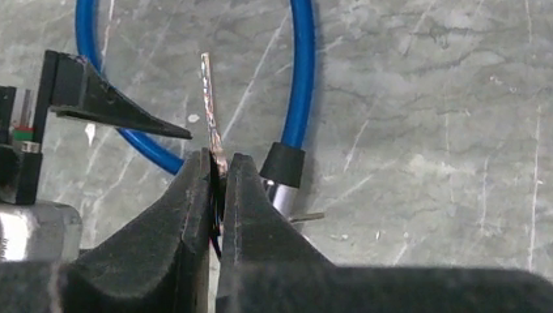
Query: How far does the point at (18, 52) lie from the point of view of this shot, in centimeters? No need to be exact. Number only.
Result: 44
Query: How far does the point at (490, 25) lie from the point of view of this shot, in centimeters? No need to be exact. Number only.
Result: 29
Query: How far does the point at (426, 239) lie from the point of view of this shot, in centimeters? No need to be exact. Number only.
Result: 31
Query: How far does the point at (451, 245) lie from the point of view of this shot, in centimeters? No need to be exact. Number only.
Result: 30
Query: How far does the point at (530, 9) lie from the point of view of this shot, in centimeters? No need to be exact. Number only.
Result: 28
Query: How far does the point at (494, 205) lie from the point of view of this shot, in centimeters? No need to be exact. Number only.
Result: 29
